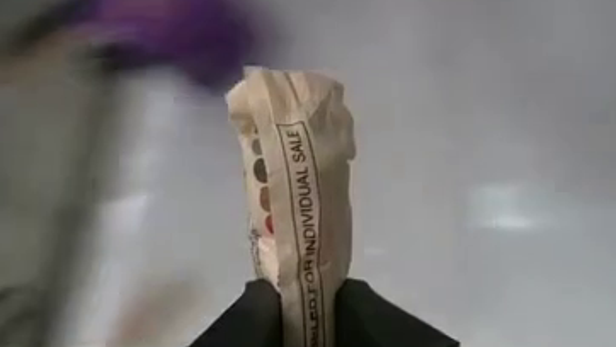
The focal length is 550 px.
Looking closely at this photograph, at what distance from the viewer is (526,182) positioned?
1.072ft

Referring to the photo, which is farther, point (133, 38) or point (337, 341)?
point (133, 38)

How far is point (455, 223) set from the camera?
33.4cm

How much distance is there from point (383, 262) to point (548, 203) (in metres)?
0.098

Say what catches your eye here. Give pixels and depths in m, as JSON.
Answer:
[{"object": "pale tan candy", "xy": [293, 162], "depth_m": 0.108}]

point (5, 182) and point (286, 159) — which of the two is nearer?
point (286, 159)

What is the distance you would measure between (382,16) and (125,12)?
208 mm

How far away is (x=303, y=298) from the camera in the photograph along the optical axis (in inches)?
3.91

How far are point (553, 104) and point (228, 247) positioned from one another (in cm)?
23.4

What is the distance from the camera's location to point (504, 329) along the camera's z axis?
28.8 centimetres

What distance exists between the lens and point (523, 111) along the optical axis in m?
0.353

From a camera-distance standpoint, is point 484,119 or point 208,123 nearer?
point 484,119

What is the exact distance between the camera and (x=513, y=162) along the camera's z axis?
337mm

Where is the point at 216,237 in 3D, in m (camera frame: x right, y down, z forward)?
(-0.070, 0.049, 0.418)

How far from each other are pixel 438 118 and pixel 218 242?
0.181 metres

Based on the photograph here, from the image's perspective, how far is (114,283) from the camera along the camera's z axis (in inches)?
17.53

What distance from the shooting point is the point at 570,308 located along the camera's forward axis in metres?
0.279

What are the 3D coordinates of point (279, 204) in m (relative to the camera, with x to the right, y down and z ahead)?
(-0.006, 0.006, 0.105)
